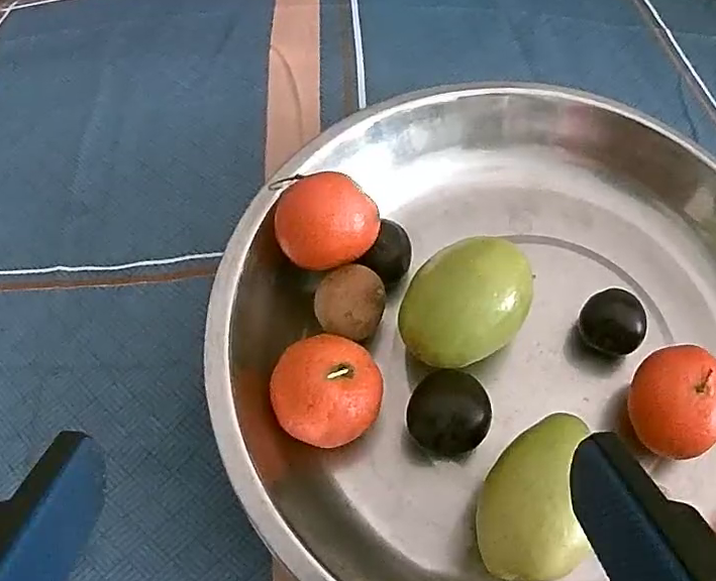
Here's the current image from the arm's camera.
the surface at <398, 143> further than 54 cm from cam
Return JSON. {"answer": false}
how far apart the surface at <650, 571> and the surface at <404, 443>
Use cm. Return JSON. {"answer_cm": 13.7}
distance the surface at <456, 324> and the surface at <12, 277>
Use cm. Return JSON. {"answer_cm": 18.9}
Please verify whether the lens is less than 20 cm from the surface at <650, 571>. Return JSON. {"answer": true}
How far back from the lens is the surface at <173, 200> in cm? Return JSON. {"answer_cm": 26.3}
